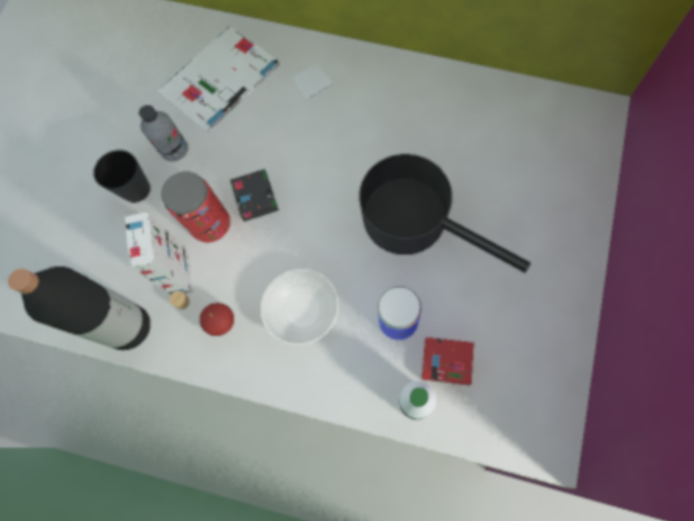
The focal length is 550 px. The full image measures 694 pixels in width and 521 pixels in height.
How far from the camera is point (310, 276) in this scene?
1023mm

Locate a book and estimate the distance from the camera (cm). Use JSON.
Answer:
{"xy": [218, 79], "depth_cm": 119.9}

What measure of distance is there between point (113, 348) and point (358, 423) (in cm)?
45.5

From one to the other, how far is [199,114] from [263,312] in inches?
18.14

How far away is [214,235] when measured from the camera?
106.1 centimetres

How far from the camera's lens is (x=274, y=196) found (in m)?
1.095

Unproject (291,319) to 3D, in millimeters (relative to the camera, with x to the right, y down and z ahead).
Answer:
(-101, 109, 1026)

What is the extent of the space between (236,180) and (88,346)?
40.8cm

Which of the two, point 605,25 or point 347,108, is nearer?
point 605,25

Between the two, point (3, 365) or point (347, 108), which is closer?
point (347, 108)

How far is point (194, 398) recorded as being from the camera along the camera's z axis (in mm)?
1940

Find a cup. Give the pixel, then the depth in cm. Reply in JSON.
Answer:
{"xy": [119, 174], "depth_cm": 112.0}

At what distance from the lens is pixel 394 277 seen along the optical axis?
1.040 metres

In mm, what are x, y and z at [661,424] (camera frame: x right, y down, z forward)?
(387, 202, 652)

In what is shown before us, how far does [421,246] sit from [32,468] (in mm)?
1220

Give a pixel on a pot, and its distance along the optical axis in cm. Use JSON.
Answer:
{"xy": [416, 208], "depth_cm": 107.6}

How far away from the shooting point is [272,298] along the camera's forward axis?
1.022 meters

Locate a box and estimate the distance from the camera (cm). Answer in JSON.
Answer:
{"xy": [253, 194], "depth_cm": 108.5}

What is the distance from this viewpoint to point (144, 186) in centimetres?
110.2

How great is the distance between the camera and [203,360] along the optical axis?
101.9cm
